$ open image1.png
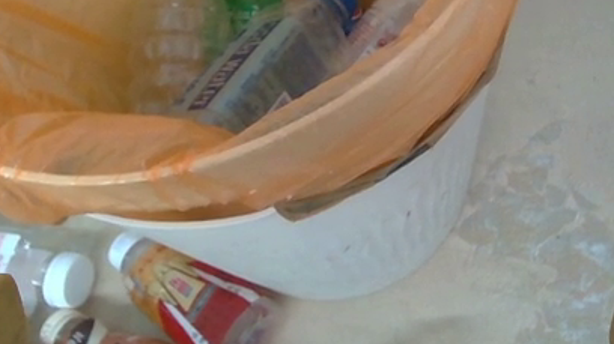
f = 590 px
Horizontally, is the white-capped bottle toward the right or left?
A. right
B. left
B

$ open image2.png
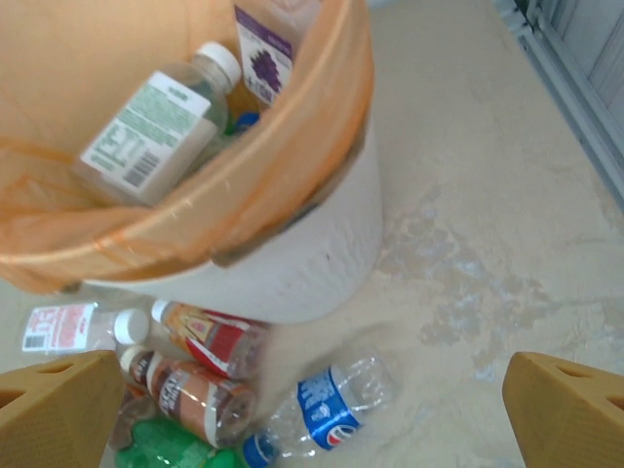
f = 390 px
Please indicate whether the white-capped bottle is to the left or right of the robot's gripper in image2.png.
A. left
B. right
A

